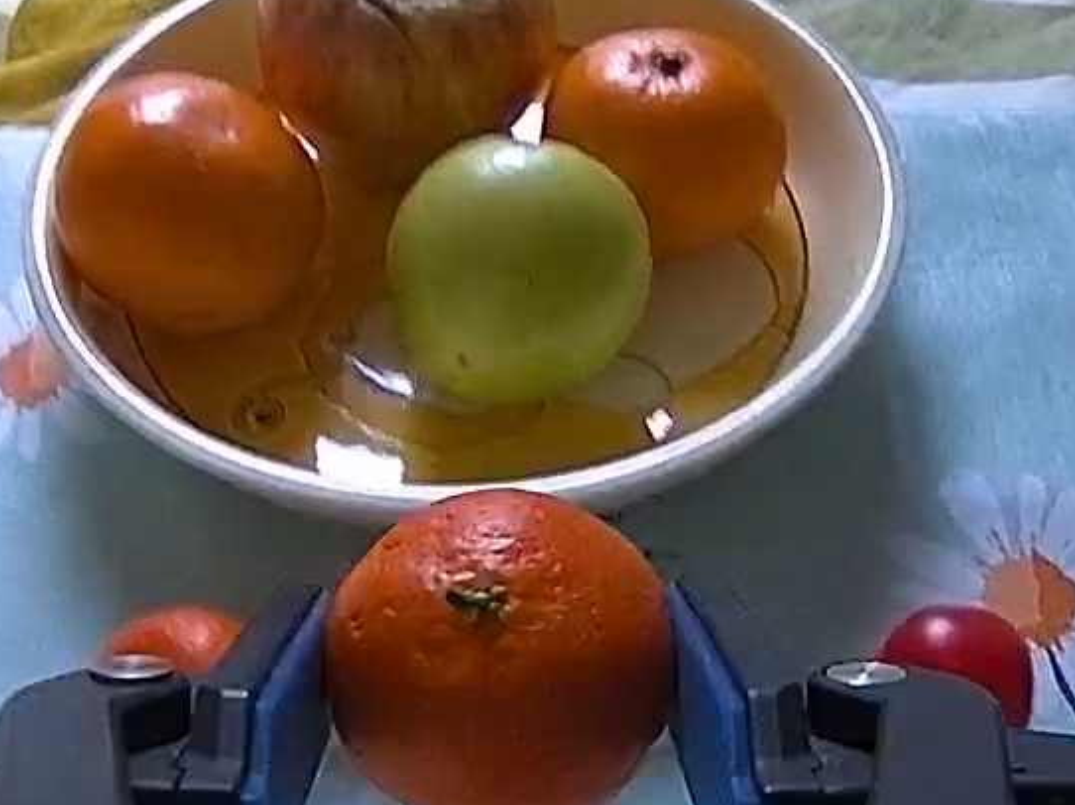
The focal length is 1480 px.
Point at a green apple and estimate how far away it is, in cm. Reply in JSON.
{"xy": [520, 242], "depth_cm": 29.1}
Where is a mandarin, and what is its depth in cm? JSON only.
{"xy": [189, 207], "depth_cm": 30.2}
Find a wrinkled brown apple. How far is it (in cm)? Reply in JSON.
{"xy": [409, 18], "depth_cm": 32.5}
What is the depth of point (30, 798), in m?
0.085
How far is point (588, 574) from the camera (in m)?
0.133
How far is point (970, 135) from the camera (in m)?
0.389
